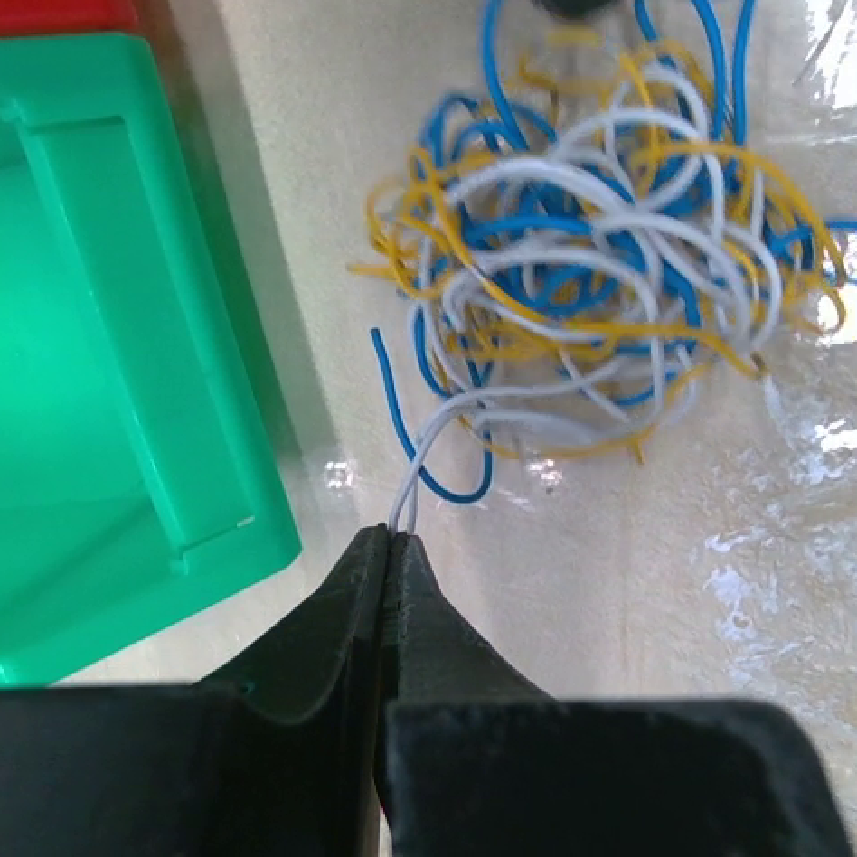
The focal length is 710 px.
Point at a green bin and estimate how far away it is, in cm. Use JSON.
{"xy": [62, 487], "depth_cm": 22.3}
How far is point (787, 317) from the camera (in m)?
0.147
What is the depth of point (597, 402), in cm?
15.8
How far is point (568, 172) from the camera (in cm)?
12.6
